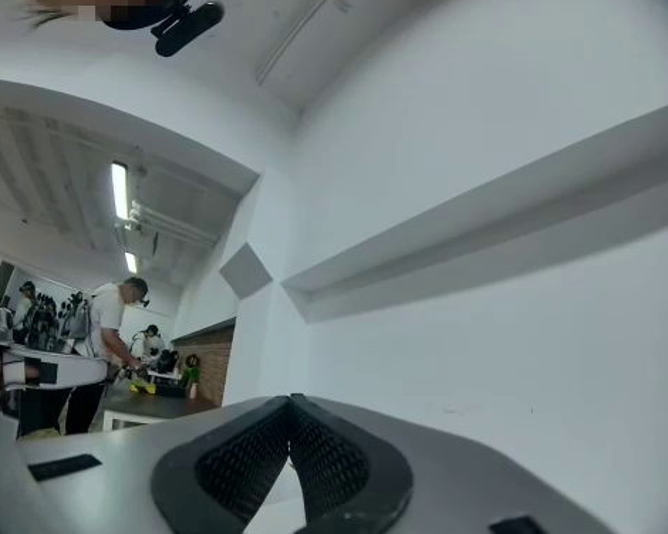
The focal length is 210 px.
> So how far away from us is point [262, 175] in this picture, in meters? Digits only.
1.110
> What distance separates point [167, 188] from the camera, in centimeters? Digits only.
234.8
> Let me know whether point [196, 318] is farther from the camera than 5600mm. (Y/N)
N
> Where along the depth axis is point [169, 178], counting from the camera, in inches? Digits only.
86.9
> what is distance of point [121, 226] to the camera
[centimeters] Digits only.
233.4
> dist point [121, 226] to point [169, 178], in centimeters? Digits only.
126.0
